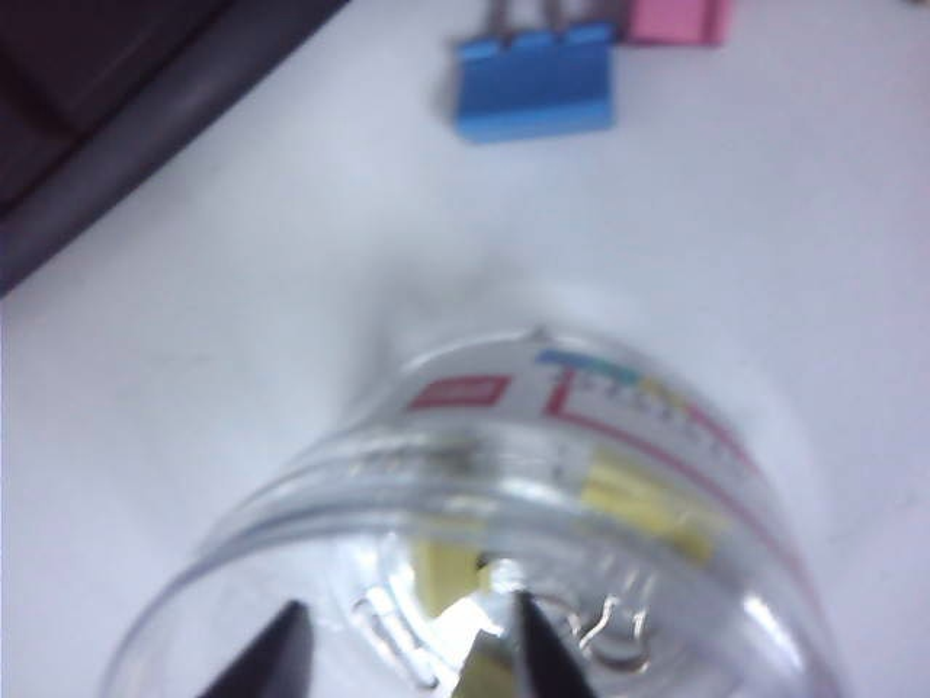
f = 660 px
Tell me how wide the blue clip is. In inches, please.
0.6 in
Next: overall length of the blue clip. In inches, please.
1.0 in
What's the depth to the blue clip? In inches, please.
4.1 in
